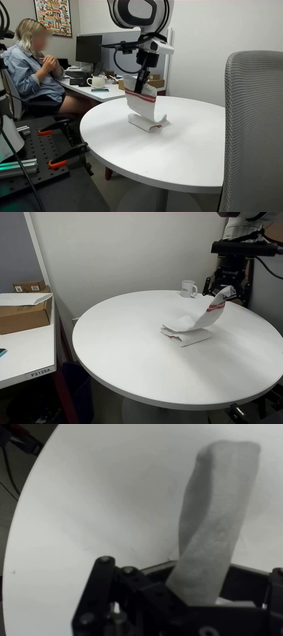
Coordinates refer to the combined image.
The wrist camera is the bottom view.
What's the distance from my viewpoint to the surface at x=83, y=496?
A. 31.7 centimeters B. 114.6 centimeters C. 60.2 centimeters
A
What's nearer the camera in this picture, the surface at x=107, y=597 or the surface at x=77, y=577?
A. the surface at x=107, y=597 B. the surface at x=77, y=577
A
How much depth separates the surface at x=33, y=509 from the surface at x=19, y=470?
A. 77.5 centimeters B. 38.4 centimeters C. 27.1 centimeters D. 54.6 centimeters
A
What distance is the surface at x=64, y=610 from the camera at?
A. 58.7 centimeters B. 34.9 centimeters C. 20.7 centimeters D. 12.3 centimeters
B
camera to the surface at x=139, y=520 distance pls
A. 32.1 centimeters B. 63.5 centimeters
A
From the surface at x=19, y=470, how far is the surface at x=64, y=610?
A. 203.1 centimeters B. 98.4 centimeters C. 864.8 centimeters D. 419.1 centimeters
B
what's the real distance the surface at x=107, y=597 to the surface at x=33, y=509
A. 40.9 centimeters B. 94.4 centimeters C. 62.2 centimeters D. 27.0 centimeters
D
